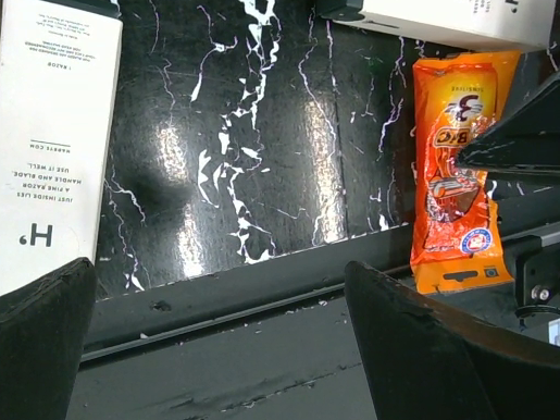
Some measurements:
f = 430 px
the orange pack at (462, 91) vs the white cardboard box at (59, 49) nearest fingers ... the white cardboard box
